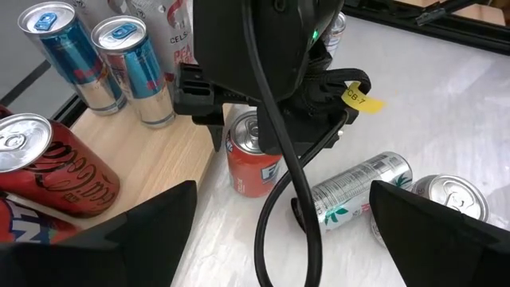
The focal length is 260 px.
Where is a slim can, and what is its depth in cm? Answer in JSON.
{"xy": [121, 40], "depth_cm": 24.9}
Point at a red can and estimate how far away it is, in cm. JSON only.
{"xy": [56, 174], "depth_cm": 20.8}
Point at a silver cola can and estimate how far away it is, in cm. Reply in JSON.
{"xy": [163, 14], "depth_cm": 27.2}
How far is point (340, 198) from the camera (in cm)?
30.3
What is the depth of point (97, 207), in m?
0.276
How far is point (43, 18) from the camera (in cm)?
25.7
